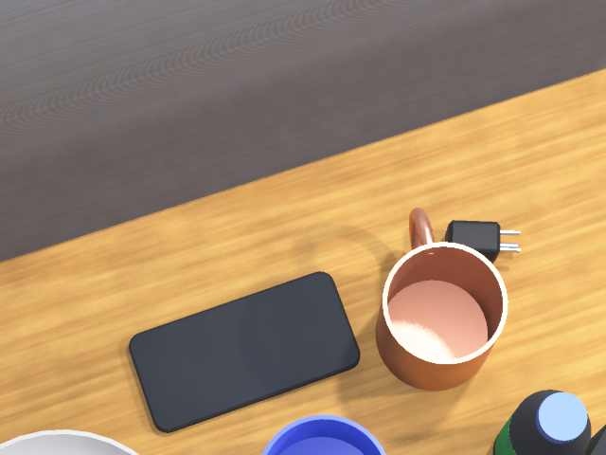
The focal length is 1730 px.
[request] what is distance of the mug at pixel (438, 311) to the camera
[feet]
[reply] 4.0
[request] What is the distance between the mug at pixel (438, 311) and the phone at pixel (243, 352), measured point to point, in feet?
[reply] 0.5
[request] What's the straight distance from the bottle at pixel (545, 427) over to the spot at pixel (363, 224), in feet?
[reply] 0.8
